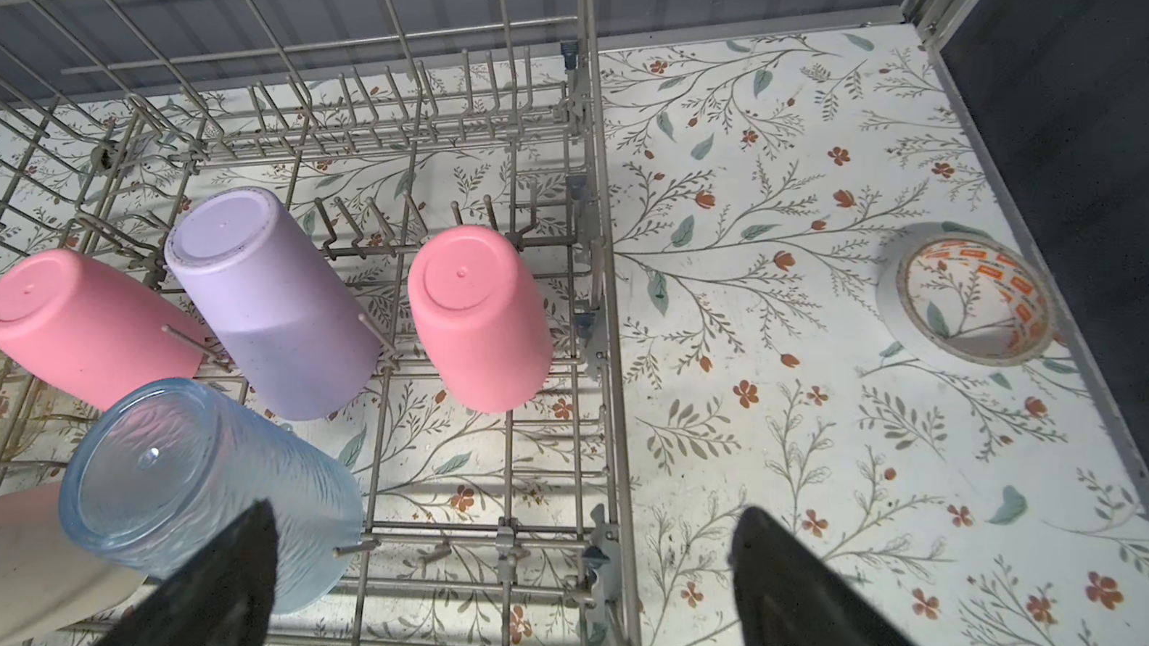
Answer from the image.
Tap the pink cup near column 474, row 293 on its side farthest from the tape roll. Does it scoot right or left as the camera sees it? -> right
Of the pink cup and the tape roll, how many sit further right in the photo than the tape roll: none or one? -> none
